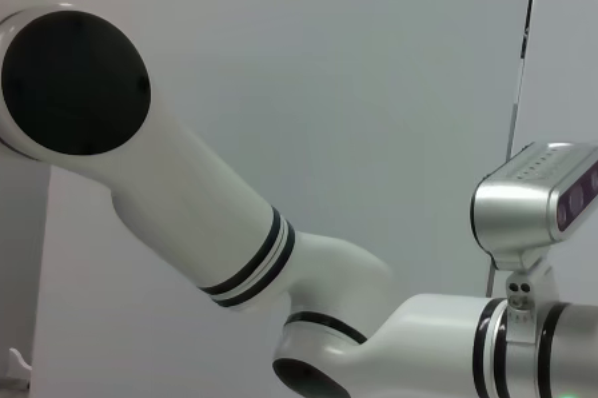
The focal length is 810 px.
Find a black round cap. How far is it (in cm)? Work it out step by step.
Position in the image: (72, 82)
Edges: (2, 83), (148, 83)
Size in pixels = 148 - 2 = 146 px
Actual size ≈ 5.8 cm
Depth = focal length · actual size / size in pixels = 810 · 5.8 / 146 = 32.2 cm
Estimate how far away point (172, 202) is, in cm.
38.4
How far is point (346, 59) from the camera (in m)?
0.695
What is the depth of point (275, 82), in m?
0.703
